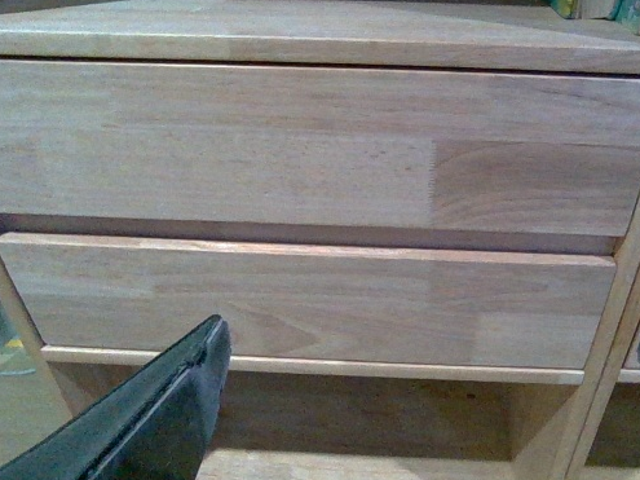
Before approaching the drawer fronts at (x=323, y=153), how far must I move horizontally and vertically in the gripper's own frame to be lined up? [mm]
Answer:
58 to the left / 80 down
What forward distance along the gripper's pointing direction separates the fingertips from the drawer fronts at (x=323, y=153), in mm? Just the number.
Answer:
303
